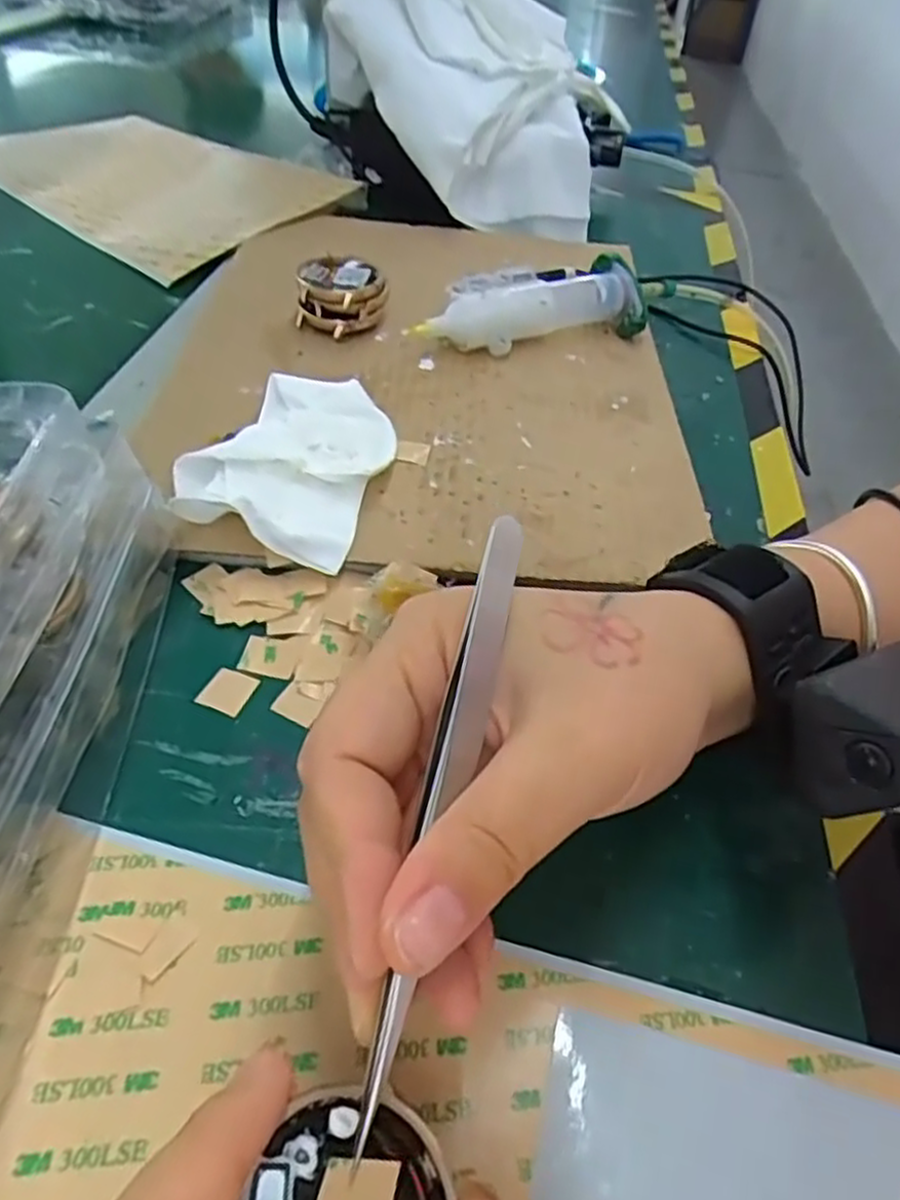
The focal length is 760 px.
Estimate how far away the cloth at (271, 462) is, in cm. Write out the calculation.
Opposite edges: (174, 461), (355, 533)
Real span ≈ 8.2 cm
Span in pixels = sqrt((355 - 174)^2 + (533 - 461)^2) = 195 px
Distance = focal length * real span / span in pixels = 760 * 8.2 / 195 = 32.0 cm
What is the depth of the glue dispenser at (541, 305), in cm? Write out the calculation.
Opposite edges: (408, 332), (642, 299)
Real span ≈ 13.1 cm
Span in pixels = sqrt((642 - 408)^2 + (332 - 299)^2) = 236 px
Distance = focal length * real span / span in pixels = 760 * 13.1 / 236 = 42.2 cm
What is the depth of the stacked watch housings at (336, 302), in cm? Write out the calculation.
Opposite edges: (297, 297), (387, 297)
Real span ≈ 4.8 cm
Span in pixels = 387 - 297 = 90 px
Distance = focal length * real span / span in pixels = 760 * 4.8 / 90 = 40.5 cm
